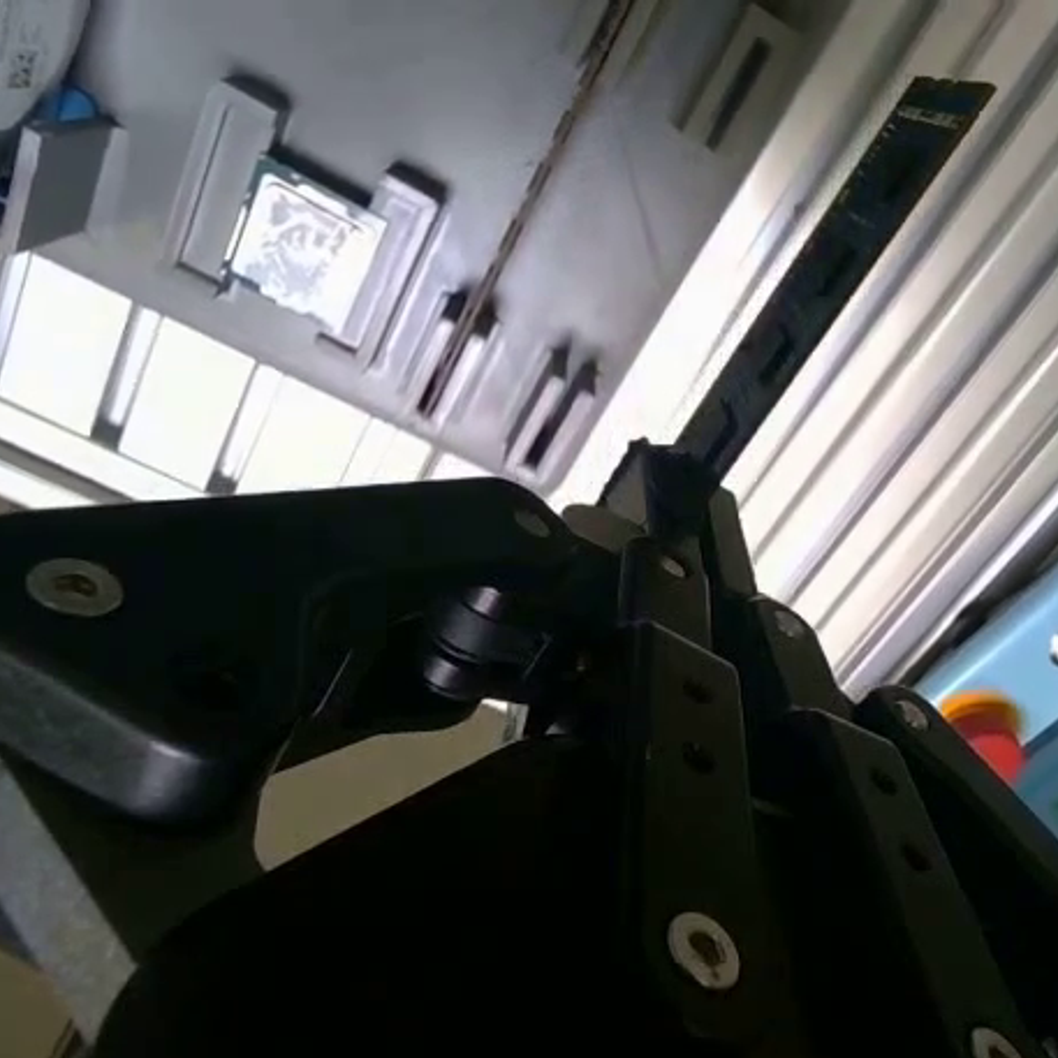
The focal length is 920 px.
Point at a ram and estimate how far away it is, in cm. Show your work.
Pixel: (829, 255)
Opposite edges: (694, 456), (956, 82)
Span in pixels = √((956 − 694)² + (456 − 82)²) = 457 px
Physical span ≈ 7.1 cm
Depth = focal length × physical span / span in pixels = 920 × 7.1 / 457 = 14.3 cm
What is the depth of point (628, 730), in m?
0.08
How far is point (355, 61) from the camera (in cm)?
24.8
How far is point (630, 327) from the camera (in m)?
0.29
